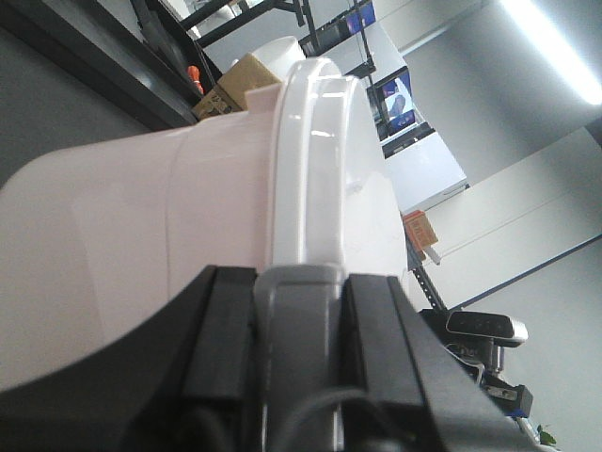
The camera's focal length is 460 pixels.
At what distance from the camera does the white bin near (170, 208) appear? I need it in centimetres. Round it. 15 cm
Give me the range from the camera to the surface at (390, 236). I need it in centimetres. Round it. 25 cm
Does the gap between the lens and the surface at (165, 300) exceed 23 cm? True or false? false
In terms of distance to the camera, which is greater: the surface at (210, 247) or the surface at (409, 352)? the surface at (210, 247)
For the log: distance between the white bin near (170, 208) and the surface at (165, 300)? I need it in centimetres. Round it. 3 cm
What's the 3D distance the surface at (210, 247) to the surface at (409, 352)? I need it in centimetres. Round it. 7 cm
